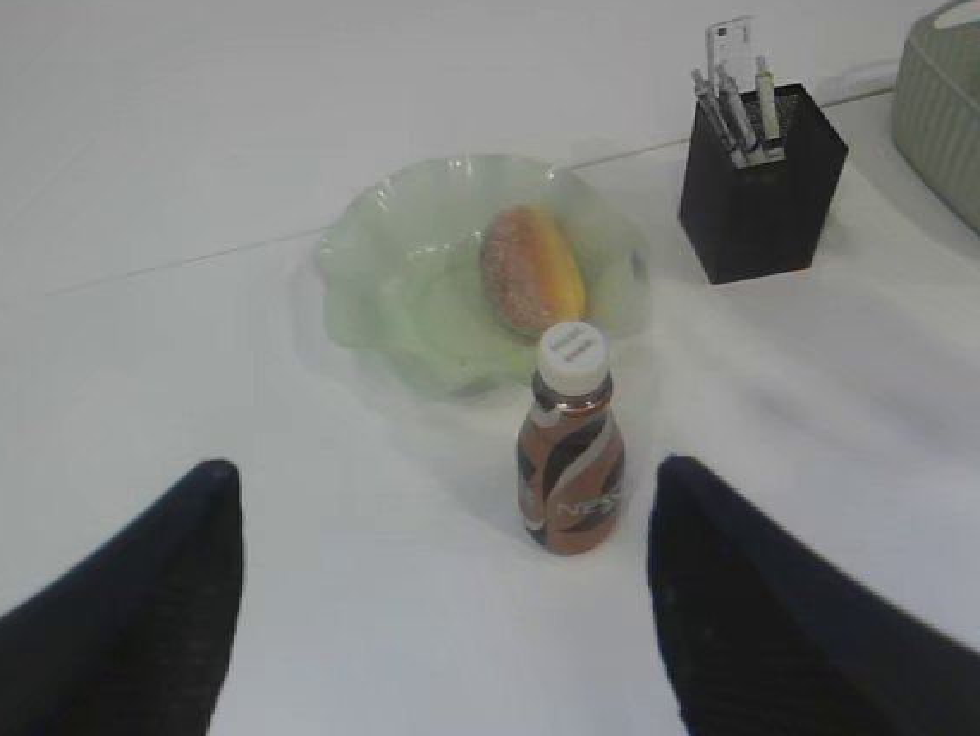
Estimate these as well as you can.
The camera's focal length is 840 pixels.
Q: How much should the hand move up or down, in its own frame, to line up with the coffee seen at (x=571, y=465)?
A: Go 0.152 metres down.
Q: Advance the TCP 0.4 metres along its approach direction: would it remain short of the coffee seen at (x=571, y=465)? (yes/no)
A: no
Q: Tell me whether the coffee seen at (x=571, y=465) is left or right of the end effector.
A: That's right.
